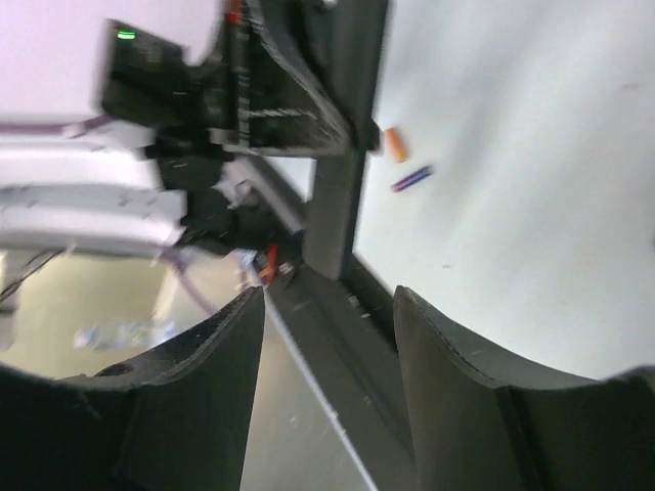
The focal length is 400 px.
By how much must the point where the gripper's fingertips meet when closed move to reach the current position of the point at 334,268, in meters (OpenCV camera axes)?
(0.002, -0.005, 0.083)

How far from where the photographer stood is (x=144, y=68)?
10.78 inches

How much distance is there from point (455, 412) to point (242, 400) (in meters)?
0.060

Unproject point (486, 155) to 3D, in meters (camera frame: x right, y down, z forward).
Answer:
(0.136, -0.081, 0.351)

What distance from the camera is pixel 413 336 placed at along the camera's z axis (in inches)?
4.26

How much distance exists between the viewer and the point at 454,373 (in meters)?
0.073

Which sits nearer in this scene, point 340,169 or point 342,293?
point 340,169

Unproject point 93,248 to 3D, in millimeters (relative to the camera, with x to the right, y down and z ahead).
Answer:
(-442, 0, 735)

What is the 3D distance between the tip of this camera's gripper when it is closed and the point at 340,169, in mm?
90

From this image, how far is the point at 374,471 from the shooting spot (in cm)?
40.4

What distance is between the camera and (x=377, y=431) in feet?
1.340

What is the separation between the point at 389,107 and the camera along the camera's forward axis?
44.9cm

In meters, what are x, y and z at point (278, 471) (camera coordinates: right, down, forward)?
(-0.071, 0.300, 0.534)

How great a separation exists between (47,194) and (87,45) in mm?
354

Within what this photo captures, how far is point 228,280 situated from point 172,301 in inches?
11.67

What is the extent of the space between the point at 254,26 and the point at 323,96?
0.223 ft

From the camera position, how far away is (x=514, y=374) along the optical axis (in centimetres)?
6.8

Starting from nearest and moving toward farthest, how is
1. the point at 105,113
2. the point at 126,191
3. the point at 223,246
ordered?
the point at 105,113 < the point at 126,191 < the point at 223,246

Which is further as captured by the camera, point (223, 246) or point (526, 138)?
point (223, 246)

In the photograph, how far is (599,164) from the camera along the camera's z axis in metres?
0.281

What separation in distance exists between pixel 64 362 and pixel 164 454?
1149 mm

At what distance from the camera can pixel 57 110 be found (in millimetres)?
652

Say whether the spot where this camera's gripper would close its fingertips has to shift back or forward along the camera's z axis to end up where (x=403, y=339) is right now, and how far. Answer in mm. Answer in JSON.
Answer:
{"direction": "back", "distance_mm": 25}

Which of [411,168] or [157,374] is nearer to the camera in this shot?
[157,374]

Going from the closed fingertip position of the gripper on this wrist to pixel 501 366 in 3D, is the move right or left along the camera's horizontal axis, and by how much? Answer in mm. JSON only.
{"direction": "right", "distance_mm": 33}

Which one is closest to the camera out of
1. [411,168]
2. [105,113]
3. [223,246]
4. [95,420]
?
[95,420]

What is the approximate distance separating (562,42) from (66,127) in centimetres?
41.6
